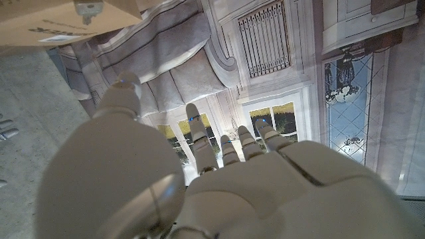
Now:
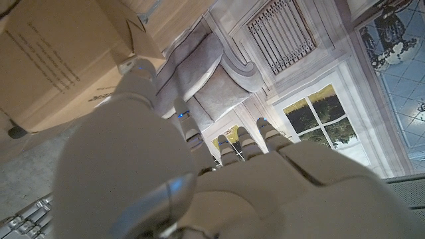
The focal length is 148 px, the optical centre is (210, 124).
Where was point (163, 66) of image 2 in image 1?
[143, 27]
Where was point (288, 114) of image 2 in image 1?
[252, 117]
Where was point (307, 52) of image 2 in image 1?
[282, 68]
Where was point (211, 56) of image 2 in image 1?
[196, 37]
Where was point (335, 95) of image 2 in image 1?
[292, 113]
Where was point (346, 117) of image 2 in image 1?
[296, 134]
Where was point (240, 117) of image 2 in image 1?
[210, 107]
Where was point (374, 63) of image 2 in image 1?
[327, 96]
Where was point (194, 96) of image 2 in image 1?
[170, 71]
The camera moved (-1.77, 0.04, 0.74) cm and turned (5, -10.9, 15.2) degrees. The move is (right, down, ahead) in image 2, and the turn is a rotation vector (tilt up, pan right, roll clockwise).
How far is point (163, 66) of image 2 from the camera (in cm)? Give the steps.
Same point in image 1: (143, 27)
Lens distortion: small, but non-square pixels can throw off triangulation
Depth ≈ 64.3 cm
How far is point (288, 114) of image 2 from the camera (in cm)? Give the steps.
Same point in image 1: (252, 117)
Lens distortion: small
Without the rotation = (252, 117) rotated by (-5, 10.9, -15.2) degrees = (282, 114)
Disparity in x = 282 - 288 = -6 px, too small to triangulate
Depth ≈ 58.4 cm
